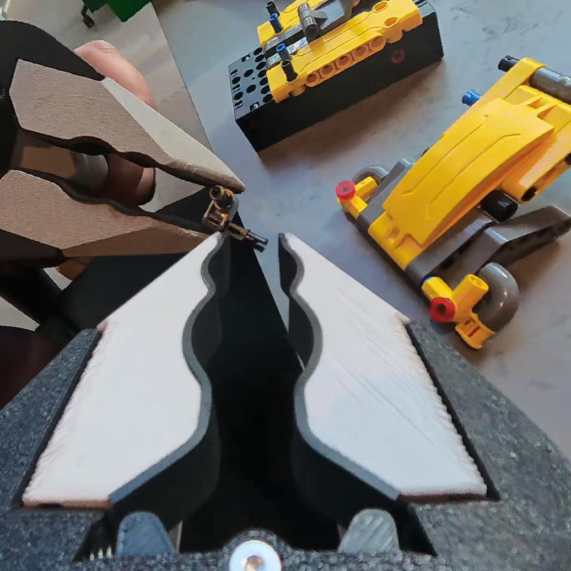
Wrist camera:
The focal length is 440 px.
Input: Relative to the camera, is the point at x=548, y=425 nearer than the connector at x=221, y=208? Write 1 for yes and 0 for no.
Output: 1
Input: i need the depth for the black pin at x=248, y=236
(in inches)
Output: 6.2
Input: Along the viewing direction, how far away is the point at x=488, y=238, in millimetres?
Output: 144
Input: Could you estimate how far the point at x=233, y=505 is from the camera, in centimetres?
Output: 15.7
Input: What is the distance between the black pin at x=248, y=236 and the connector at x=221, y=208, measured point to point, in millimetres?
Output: 14
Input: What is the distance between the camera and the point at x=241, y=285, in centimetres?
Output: 20.8
